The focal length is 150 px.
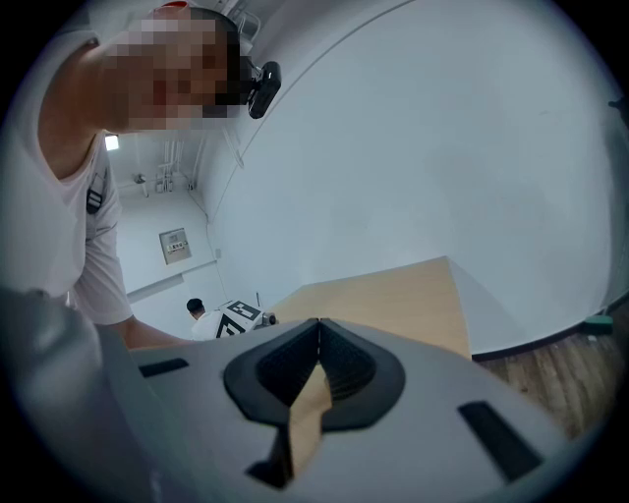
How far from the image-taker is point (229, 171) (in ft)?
4.616

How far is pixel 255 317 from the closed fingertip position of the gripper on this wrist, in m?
0.173

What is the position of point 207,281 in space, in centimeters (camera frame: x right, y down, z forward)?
(-182.2, 53.8, 214.0)

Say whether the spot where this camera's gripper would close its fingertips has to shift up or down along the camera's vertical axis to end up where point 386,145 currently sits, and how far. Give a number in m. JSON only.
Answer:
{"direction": "up", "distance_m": 0.527}

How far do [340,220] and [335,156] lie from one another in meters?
0.352

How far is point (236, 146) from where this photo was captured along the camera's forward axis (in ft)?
4.041

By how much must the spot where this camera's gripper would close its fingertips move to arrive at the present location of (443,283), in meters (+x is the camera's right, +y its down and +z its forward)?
(0.422, 0.058, 0.285)

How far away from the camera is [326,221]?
870 mm

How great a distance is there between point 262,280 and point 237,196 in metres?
0.942

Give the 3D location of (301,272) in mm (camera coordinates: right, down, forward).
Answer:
(-118, 180, 1134)

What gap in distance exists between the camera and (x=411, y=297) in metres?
0.423

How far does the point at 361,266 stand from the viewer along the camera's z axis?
82.0 centimetres

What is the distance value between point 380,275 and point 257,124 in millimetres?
1457

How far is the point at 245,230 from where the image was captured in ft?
4.882

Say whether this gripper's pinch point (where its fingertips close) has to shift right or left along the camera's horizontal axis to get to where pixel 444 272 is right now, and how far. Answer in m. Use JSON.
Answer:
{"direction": "right", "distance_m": 0.475}

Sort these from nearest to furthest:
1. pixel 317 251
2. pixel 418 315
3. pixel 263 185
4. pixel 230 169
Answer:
pixel 418 315
pixel 317 251
pixel 263 185
pixel 230 169

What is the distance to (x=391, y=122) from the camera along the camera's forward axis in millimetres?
506

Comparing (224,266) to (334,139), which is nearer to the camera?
(334,139)

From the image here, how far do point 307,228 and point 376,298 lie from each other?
62.7 centimetres

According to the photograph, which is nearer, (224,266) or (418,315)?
(418,315)

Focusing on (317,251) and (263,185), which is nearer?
(317,251)

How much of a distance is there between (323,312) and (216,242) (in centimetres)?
237.1

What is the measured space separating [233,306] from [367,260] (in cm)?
69.8

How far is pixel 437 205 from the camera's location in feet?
1.689

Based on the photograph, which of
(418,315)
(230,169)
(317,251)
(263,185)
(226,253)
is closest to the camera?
(418,315)

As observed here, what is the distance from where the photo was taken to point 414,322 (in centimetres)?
31.6

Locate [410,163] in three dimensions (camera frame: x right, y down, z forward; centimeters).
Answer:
(40.8, -37.4, 53.0)
